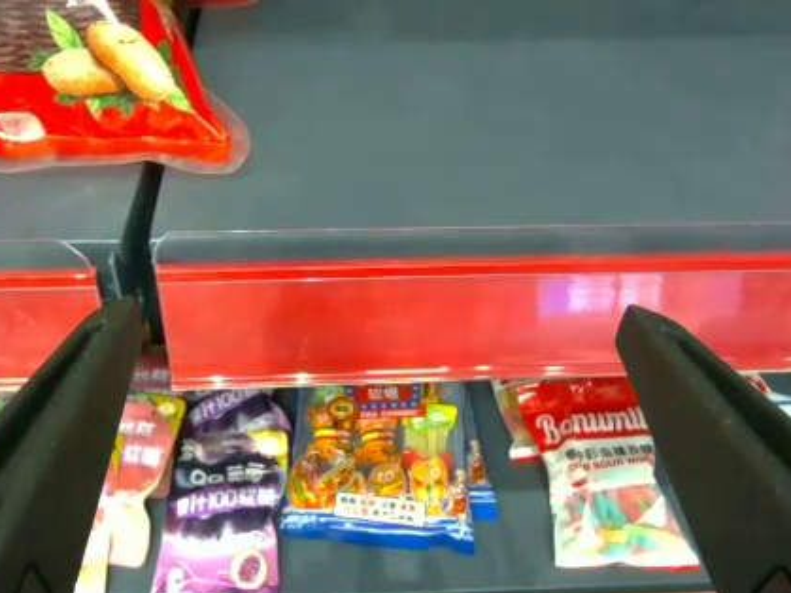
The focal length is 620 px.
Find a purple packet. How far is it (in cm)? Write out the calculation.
Location: (218, 556)
Edges: (167, 517), (272, 523)
Apparent size = √((272 − 167)² + (523 − 517)²) = 105 px
Real size ≈ 8.8 cm
Depth = focal length × real size / apparent size = 620 × 8.8 / 105 = 52.0 cm
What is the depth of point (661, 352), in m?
0.11
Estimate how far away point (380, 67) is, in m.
0.24
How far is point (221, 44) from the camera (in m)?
0.25
